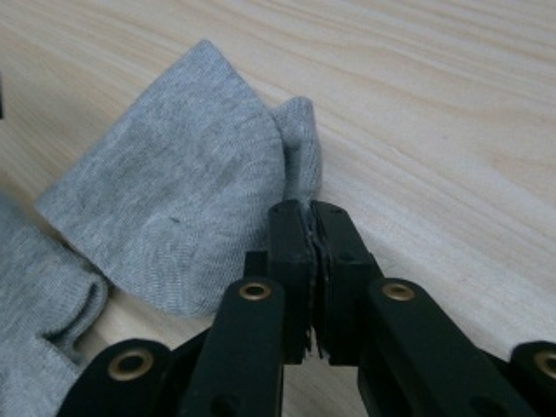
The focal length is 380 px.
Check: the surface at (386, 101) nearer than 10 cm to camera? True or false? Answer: false
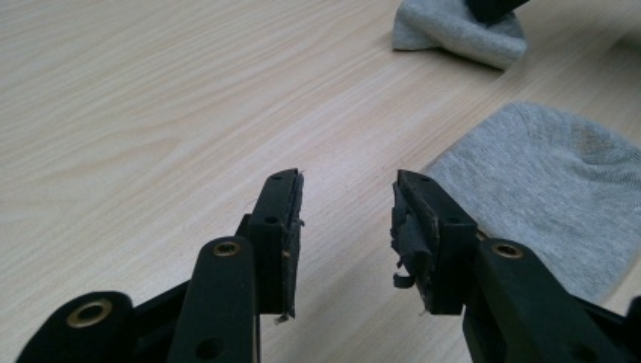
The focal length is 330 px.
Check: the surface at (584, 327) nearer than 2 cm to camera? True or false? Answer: false
